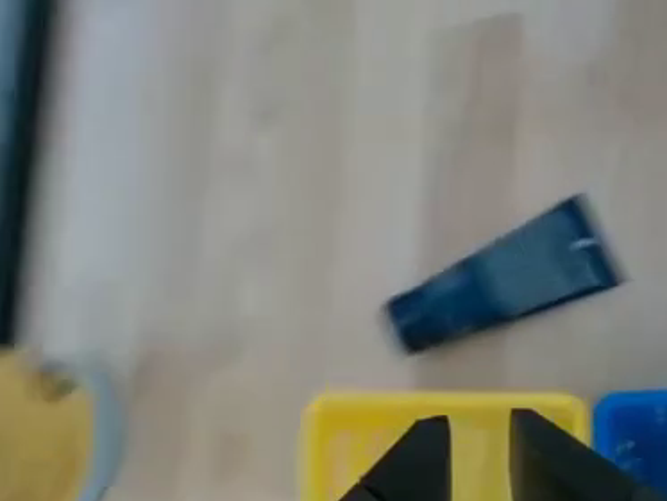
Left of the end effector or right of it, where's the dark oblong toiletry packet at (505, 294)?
right
